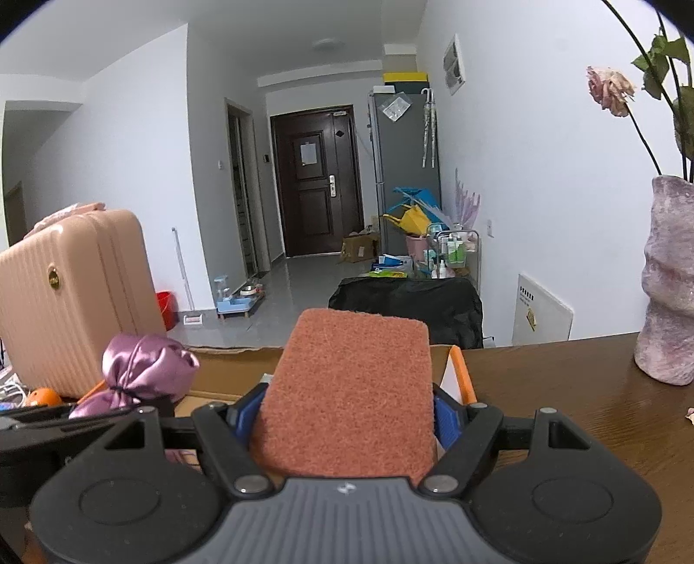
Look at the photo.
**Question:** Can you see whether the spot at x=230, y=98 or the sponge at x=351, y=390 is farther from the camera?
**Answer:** The spot at x=230, y=98.

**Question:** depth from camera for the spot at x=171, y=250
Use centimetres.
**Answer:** Approximately 242.9 centimetres.

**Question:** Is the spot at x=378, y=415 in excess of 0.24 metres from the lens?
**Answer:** No.

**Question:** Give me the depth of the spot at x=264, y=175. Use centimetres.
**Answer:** Approximately 381.2 centimetres.

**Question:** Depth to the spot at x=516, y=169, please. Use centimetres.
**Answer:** Approximately 108.1 centimetres.

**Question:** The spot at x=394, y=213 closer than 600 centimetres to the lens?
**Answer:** Yes.

